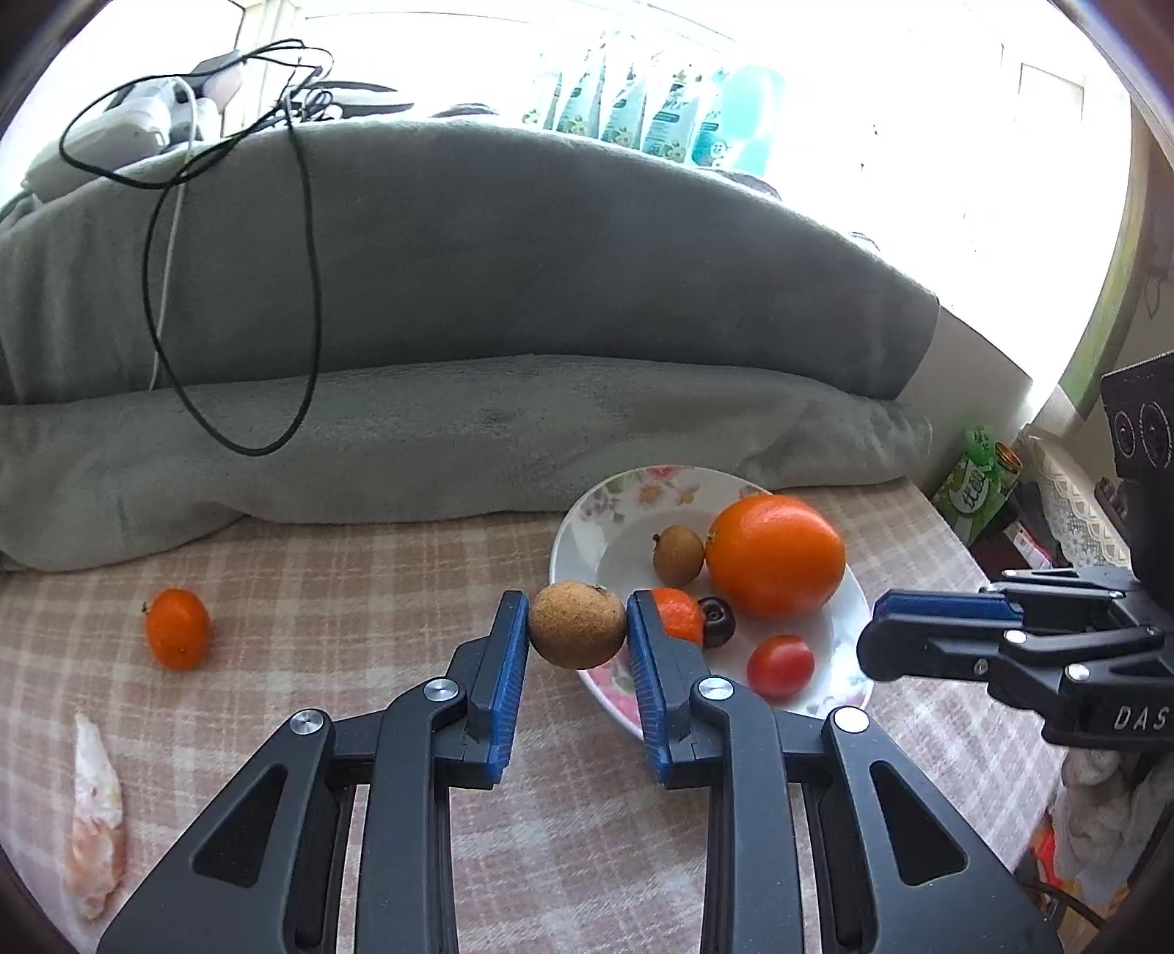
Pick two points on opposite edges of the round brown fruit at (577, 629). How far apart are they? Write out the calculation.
Real size ≈ 2.3 cm
Opposite edges: (577, 581), (577, 670)
Apparent size = 670 - 581 = 89 px
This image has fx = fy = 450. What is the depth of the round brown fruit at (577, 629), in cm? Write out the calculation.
Depth = focal length × real size / apparent size = 450 × 2.3 / 89 = 11.6 cm
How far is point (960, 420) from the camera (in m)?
0.508
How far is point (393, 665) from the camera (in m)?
0.174
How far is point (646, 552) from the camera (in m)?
0.237
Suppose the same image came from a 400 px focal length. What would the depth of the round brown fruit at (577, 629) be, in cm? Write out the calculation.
Depth = focal length × real size / apparent size = 400 × 2.3 / 89 = 10.3 cm
